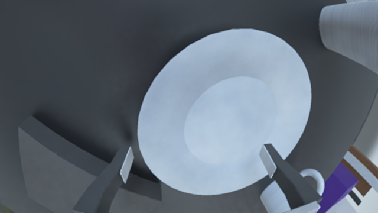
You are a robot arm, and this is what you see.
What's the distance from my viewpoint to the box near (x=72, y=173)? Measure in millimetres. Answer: I'd say 105 millimetres.
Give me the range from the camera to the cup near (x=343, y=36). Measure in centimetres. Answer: Estimated at 8.0 centimetres.
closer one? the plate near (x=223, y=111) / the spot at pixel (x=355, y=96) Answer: It's the plate near (x=223, y=111).
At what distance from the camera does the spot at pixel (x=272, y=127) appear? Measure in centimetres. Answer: Depth: 14.1 centimetres.
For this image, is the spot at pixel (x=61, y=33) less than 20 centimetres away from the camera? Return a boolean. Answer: true
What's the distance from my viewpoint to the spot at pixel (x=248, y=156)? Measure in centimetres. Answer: 15.2 centimetres from the camera.
